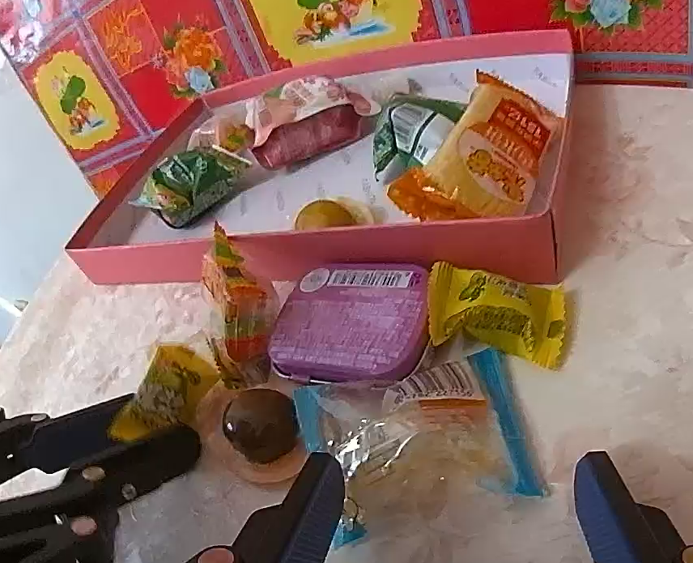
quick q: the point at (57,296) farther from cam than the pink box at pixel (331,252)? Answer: Yes
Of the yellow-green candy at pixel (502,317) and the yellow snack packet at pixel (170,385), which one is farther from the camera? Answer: The yellow snack packet
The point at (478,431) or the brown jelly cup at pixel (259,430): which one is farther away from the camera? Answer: The brown jelly cup at pixel (259,430)
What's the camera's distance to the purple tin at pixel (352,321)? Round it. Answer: 6 inches
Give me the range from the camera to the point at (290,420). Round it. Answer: 6 inches
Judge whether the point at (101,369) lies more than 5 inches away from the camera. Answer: Yes
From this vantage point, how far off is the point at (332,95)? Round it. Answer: 10 inches
